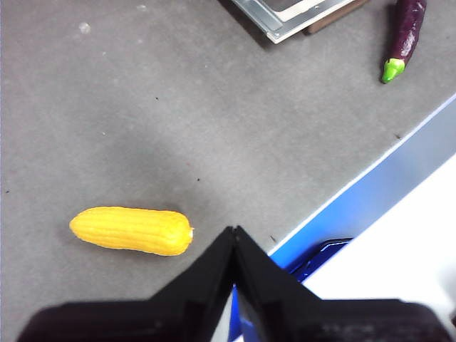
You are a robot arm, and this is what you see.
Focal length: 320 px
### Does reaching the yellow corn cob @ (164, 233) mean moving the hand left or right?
left

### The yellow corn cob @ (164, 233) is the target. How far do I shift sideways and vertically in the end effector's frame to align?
left 0.072 metres, down 0.106 metres

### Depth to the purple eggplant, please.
0.443 metres

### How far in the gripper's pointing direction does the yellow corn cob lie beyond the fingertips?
0.185 metres

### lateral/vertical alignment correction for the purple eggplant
right 0.219 metres, up 0.053 metres

